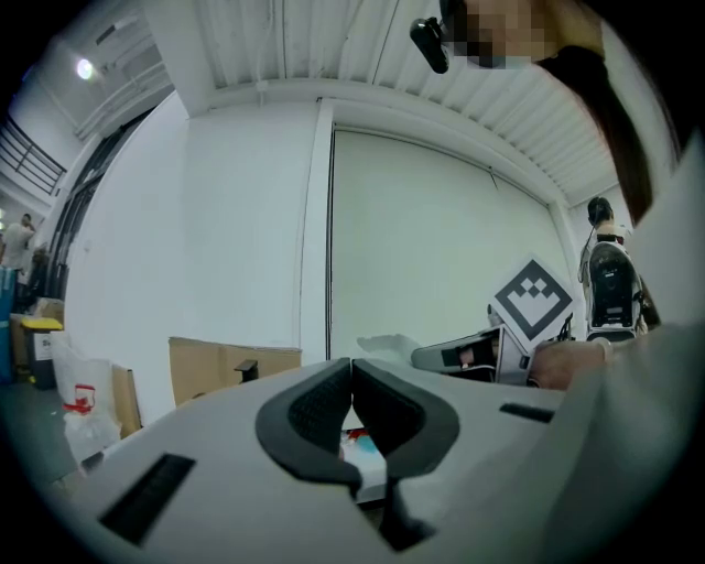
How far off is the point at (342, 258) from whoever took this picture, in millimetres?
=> 896 mm
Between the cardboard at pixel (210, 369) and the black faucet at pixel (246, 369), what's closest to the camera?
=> the black faucet
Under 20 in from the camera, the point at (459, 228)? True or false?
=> false
